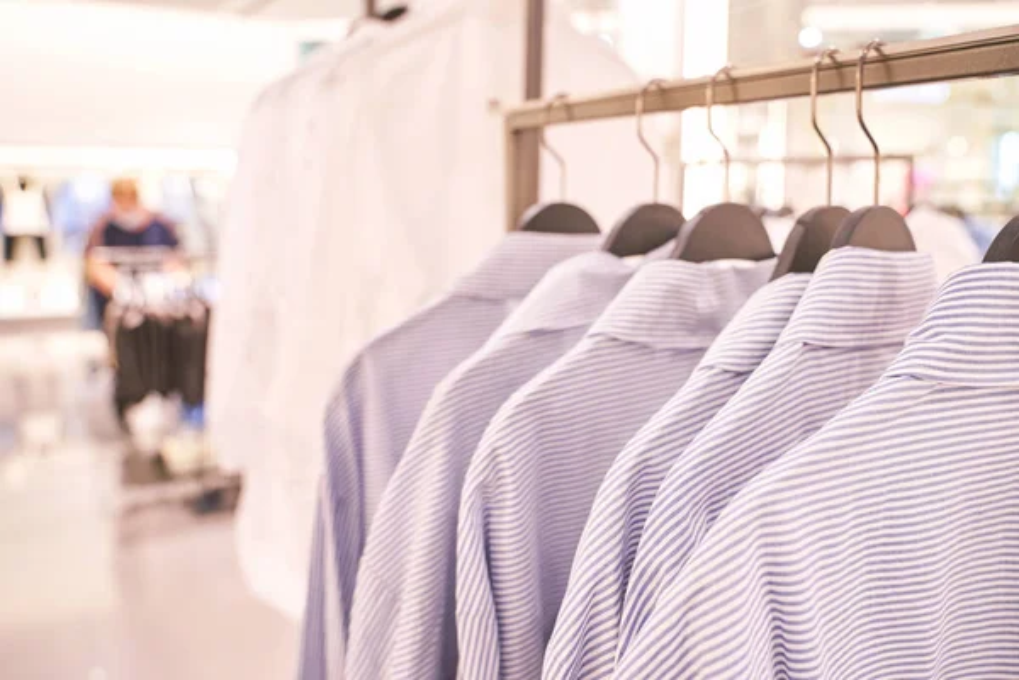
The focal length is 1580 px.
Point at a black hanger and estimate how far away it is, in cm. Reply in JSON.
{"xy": [816, 218], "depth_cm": 122.7}
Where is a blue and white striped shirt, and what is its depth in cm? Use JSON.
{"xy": [783, 405], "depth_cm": 111.9}
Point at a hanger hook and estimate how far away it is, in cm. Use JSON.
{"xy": [860, 113], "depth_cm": 124.3}
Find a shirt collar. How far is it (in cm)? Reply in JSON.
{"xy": [681, 301], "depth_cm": 126.5}
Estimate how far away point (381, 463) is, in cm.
151.9
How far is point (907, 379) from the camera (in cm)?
102.3
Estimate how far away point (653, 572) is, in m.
1.055
